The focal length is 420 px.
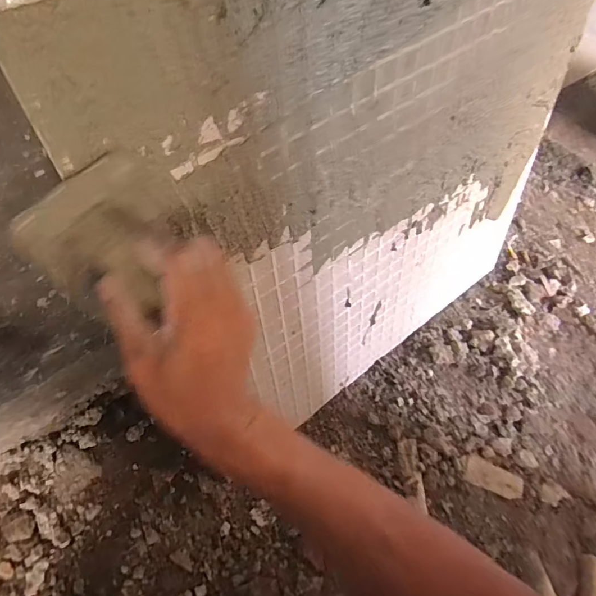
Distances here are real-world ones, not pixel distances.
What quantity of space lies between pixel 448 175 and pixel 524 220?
0.537 m

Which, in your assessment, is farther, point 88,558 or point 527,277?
point 527,277

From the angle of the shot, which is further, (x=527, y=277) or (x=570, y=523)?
(x=527, y=277)

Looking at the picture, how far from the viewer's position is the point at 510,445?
27.33 inches

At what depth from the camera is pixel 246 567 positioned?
58.2 cm

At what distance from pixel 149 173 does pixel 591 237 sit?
0.980 metres

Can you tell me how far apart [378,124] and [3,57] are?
0.964 ft

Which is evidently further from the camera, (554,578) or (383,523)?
(554,578)

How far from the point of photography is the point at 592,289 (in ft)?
2.862

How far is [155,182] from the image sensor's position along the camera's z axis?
0.253m

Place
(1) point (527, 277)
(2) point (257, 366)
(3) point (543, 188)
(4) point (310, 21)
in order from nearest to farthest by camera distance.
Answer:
(4) point (310, 21), (2) point (257, 366), (1) point (527, 277), (3) point (543, 188)

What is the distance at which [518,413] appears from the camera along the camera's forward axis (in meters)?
0.717

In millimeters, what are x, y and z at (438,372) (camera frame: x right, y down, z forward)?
(218, 113, 738)

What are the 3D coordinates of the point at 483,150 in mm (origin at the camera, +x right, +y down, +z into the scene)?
(223, -186, 537)

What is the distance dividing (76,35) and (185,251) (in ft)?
0.400

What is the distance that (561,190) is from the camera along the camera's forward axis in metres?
1.045

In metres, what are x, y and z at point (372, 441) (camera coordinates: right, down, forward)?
(0.101, 0.204, 0.670)

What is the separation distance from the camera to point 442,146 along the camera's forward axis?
1.524ft

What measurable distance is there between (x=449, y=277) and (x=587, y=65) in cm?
107.2

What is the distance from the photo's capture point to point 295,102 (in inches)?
11.57

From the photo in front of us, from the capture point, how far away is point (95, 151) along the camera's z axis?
0.217m

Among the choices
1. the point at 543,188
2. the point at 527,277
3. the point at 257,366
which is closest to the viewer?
the point at 257,366

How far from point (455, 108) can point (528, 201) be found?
66.7 centimetres
